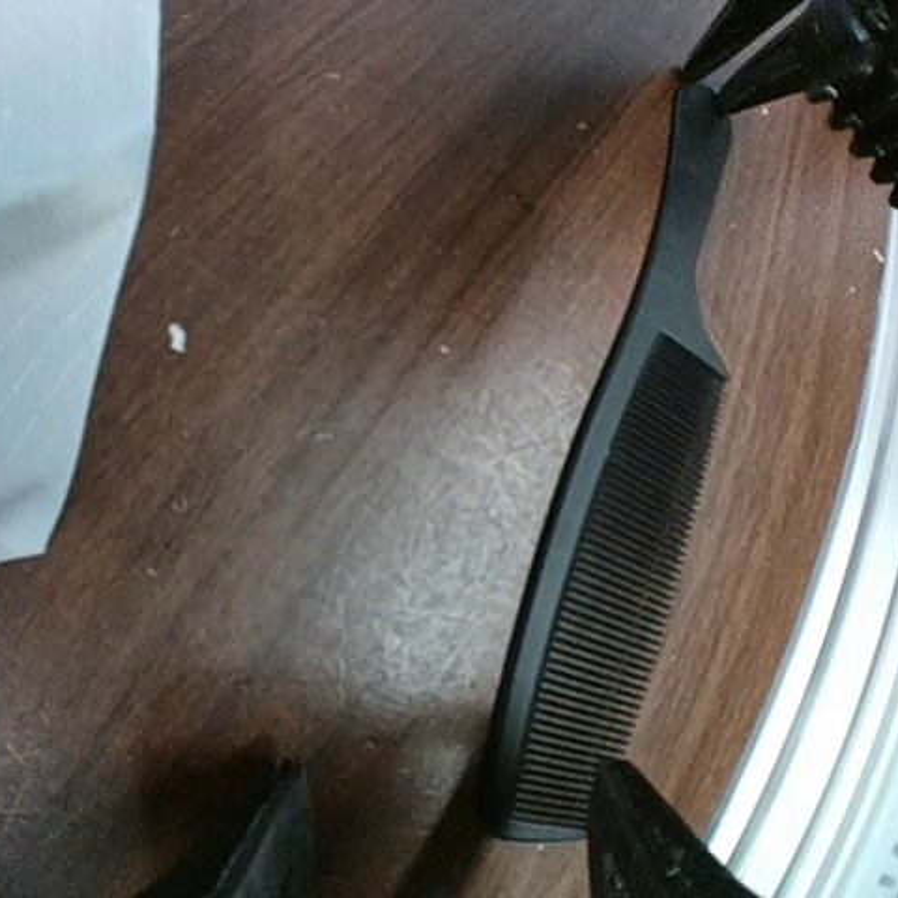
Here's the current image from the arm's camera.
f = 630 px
Q: fingertip offset to the black comb at <590, 627> in gripper frame? right: 1.1 in / up: 0.3 in / forward: 1.3 in
